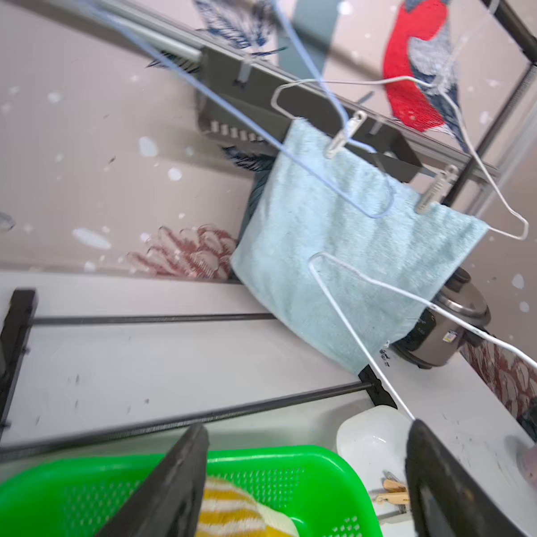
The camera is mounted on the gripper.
Sorting the image centre and the free-end clothespin seen at [446, 176] by x descending, which comes first, the centre or the object?
the object
If a hook dragged the free-end clothespin seen at [446, 176] horizontally until it lined up with the picture's centre, would it move right or left?
left
